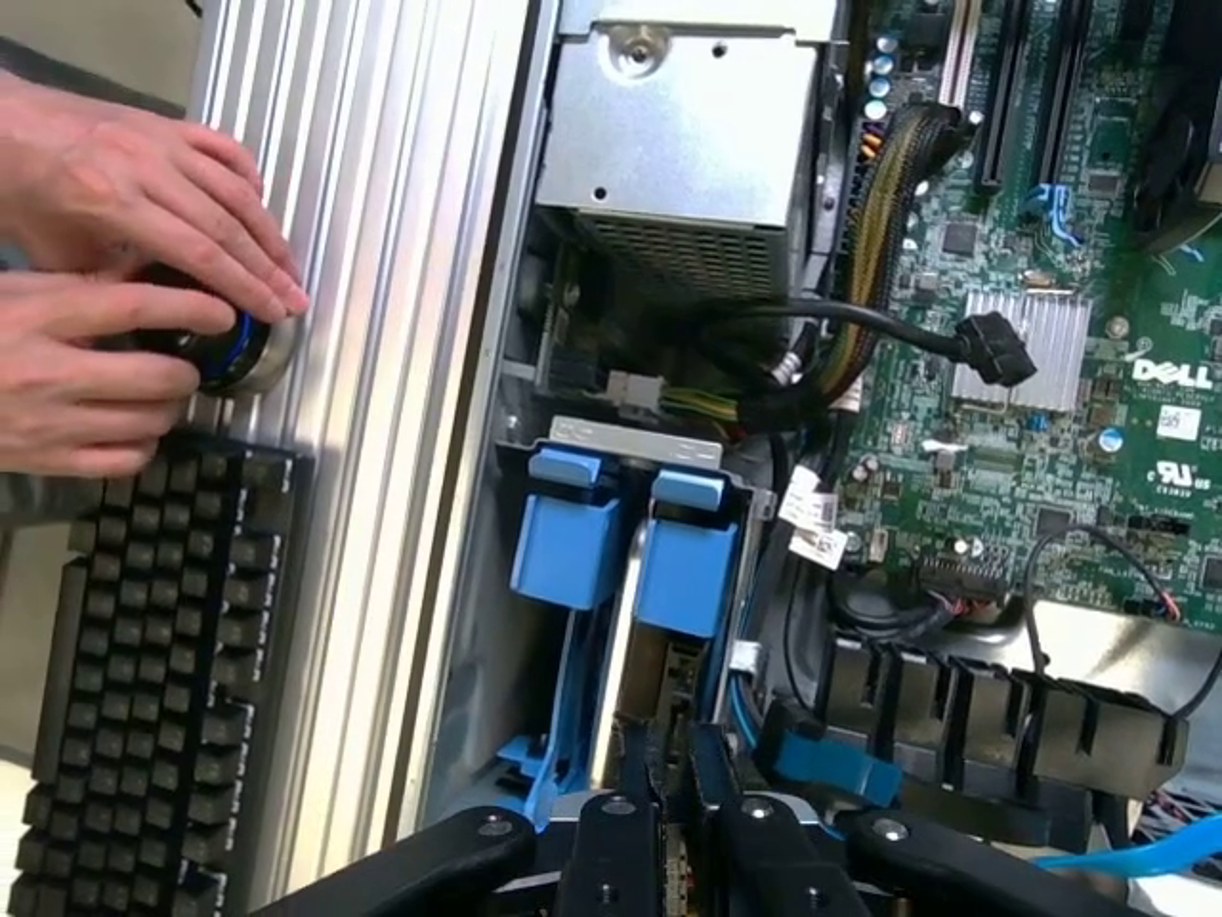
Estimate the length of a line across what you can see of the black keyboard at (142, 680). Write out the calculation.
Actual size ≈ 12.1 cm
Edge pixels: (49, 666), (274, 702)
Apparent size = sqrt((274 - 49)^2 + (702 - 666)^2) = 228 px
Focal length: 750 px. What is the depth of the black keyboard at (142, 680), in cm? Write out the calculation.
Distance from the camera = focal length * actual size / apparent size = 750 * 12.1 / 228 = 39.8 cm
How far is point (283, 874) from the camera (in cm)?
38.5
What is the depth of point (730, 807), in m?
0.10
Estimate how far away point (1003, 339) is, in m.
0.23
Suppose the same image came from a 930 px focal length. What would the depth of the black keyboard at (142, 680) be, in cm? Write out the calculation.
Distance from the camera = focal length * actual size / apparent size = 930 * 12.1 / 228 = 49.4 cm
